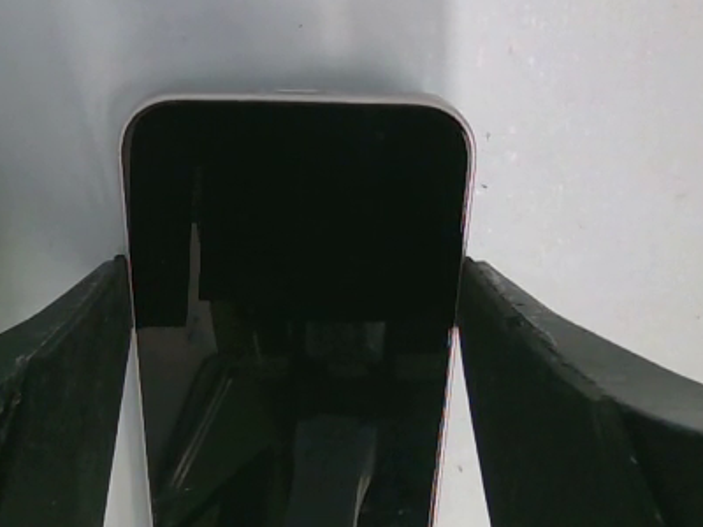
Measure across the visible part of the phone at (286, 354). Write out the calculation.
Physical size ~ 7.0 cm
Edge pixels: (139, 354), (449, 354)
Size in the image = 449 - 139 = 310 px
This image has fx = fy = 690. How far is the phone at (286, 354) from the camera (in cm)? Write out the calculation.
Depth = focal length * physical size / size in the image = 690 * 7.0 / 310 = 15.6 cm
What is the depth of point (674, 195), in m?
0.165
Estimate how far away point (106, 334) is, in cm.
12.5
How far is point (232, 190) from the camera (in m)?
0.140
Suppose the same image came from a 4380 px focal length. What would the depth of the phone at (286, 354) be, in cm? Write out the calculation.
Depth = focal length * physical size / size in the image = 4380 * 7.0 / 310 = 98.9 cm
